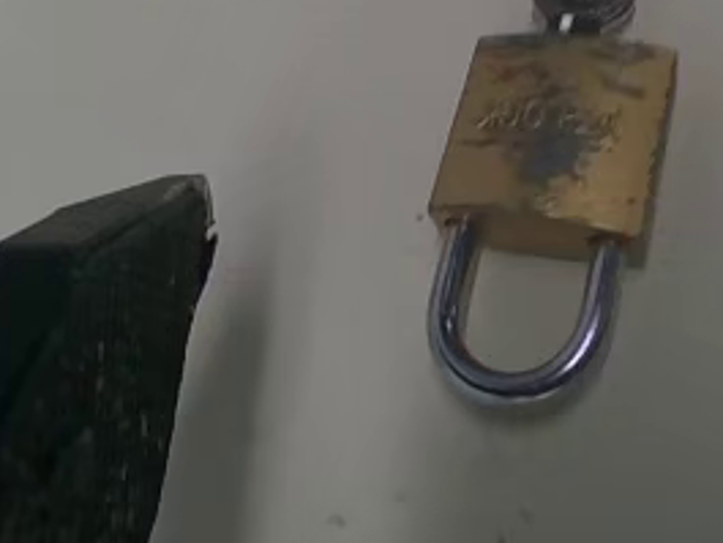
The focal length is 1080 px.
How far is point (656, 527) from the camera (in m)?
0.102
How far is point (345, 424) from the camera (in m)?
0.114
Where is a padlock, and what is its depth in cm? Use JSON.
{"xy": [549, 170], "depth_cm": 11.0}
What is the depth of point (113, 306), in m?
0.080
